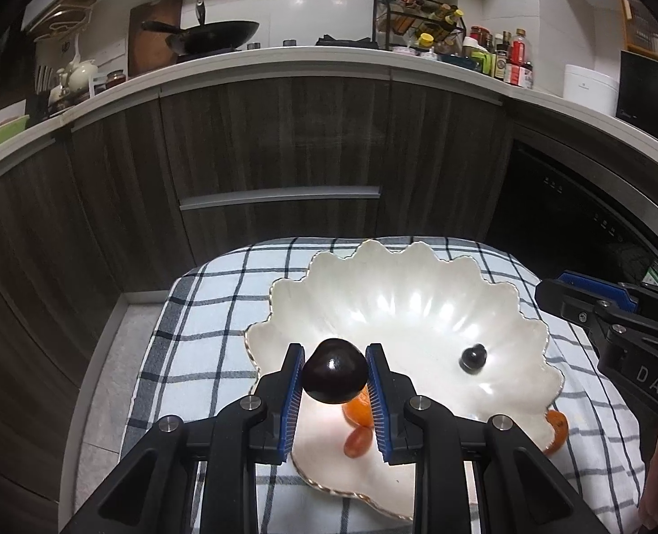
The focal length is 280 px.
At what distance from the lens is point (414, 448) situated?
2.28 inches

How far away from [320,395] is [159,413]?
206 millimetres

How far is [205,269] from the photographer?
0.373 meters

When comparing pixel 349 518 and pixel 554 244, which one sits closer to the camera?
pixel 349 518

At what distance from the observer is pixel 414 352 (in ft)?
0.884

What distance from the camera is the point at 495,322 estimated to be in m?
0.262

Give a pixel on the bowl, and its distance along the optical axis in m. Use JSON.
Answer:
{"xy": [383, 299], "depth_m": 0.314}

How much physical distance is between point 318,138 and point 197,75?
362 mm

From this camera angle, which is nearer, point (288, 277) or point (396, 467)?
point (396, 467)

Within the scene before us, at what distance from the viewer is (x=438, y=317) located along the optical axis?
0.984ft

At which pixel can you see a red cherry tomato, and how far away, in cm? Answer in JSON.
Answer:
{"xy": [358, 441], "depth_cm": 18.3}

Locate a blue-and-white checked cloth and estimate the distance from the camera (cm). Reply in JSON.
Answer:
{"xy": [212, 299], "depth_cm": 32.5}

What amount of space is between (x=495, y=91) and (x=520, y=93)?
7.3 cm

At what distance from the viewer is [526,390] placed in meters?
0.192

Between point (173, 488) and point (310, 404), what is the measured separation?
18.9cm

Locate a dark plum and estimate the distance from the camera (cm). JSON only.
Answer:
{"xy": [334, 371], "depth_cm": 10.1}

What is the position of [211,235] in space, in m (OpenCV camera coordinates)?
(-0.359, -0.099, 0.787)

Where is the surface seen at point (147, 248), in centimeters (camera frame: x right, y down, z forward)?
(-60.7, -7.0, 77.8)

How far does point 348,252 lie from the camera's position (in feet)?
1.346

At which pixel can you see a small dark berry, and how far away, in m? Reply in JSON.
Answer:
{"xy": [472, 359], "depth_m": 0.238}

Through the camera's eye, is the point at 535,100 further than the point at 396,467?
Yes

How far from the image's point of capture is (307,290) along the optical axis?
28.1 cm
